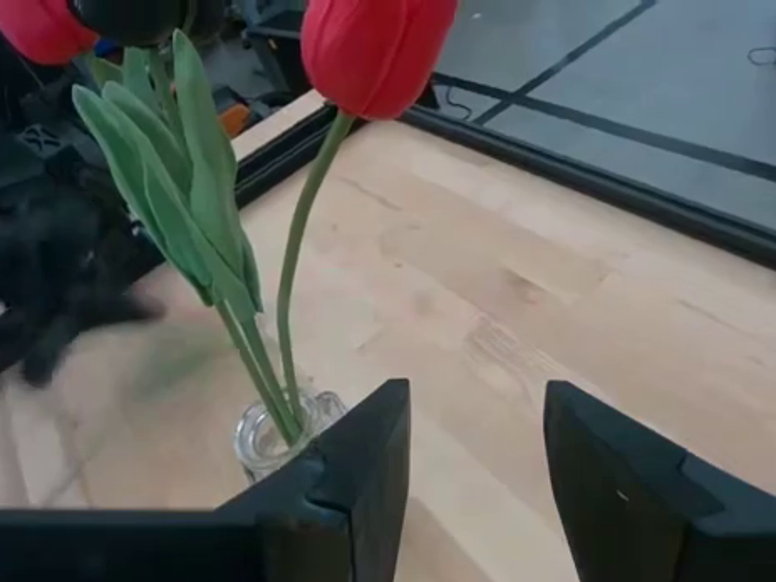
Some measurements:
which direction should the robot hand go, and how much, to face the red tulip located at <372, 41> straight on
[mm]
left 24, then up 69
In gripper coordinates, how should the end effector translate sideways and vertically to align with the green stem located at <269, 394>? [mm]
left 88, then down 76
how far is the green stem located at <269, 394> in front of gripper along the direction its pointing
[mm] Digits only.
132
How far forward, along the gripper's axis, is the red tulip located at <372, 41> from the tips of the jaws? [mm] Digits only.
46
